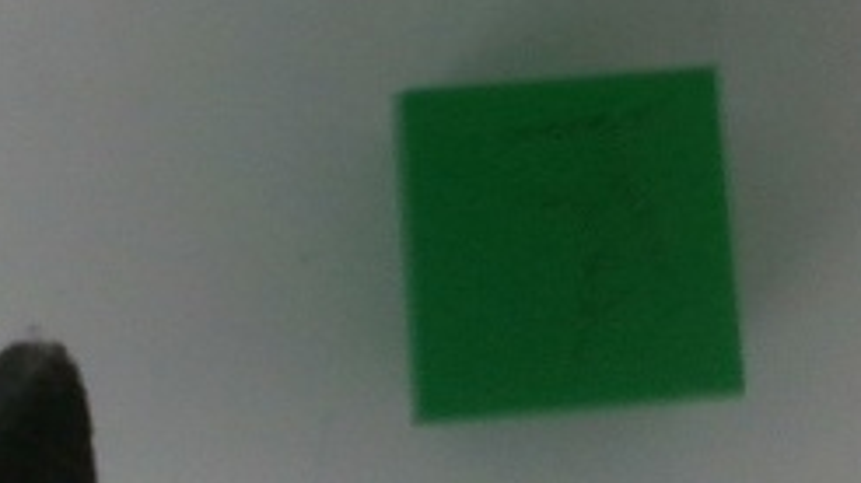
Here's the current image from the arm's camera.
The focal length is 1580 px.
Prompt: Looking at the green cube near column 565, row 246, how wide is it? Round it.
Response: 5 centimetres wide.

